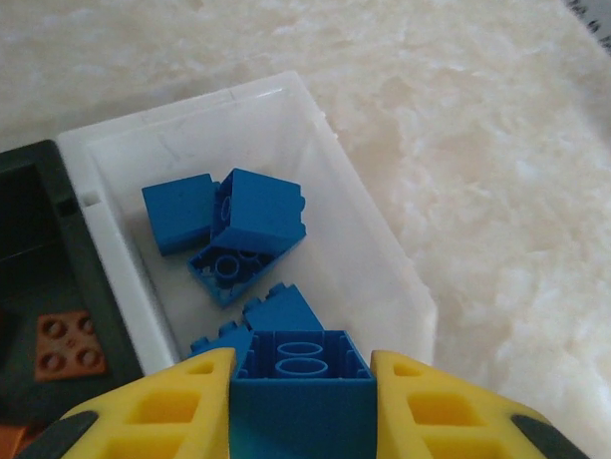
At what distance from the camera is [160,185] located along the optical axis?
0.216 meters

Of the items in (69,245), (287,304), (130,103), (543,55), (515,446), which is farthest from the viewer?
(543,55)

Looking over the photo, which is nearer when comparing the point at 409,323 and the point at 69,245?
the point at 69,245

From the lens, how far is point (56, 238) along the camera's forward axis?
0.221m

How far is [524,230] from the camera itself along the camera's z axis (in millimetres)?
298

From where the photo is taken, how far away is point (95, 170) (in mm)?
166

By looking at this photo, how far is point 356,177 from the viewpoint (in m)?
0.192

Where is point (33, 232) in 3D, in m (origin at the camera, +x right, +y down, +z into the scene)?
(-0.145, 0.002, 0.204)

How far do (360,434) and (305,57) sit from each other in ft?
0.971

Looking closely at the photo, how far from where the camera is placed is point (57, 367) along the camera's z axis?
184 mm

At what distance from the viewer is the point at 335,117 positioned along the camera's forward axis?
0.983ft

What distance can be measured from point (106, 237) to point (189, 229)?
0.186 feet

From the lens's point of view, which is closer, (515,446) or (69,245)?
(515,446)

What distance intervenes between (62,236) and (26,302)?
8.7 centimetres

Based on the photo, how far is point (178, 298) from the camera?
0.226 m

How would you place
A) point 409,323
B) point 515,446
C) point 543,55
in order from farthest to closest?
point 543,55, point 409,323, point 515,446

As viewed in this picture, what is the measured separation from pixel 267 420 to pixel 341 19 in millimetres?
342

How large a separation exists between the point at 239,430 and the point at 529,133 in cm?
35.1

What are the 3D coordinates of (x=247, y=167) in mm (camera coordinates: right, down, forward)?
(-37, -40, 254)

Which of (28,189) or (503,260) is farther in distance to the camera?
(503,260)

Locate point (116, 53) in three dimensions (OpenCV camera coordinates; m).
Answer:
(-0.138, -0.128, 0.280)

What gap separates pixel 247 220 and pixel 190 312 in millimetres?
75

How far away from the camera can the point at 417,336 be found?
183mm
